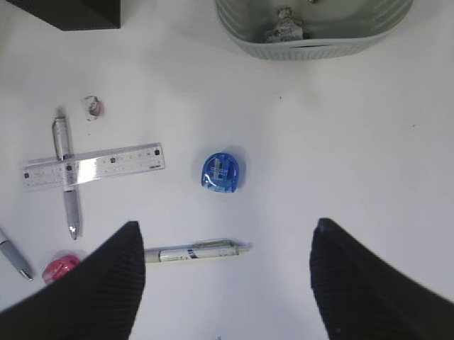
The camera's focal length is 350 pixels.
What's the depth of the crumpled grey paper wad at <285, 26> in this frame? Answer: 13.3 in
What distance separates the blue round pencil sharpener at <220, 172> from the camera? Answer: 13.8 in
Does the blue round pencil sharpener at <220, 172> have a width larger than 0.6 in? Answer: Yes
